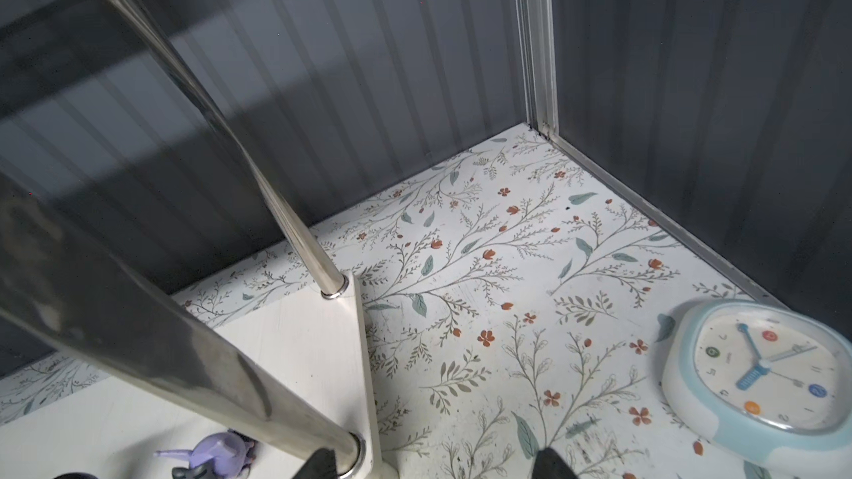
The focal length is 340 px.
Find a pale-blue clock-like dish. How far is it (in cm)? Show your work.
Position in the image: (767, 382)
Opposite edges: (749, 460), (794, 313)
Size in the image = √((794 − 749)² + (460 − 313)²) = 154 px
Physical size ≈ 9.9 cm
Distance = focal length × physical size ÷ size in the image = 340 × 9.9 ÷ 154 = 21.9 cm
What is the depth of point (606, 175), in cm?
47.4
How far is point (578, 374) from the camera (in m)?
0.281
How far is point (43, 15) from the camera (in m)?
0.358
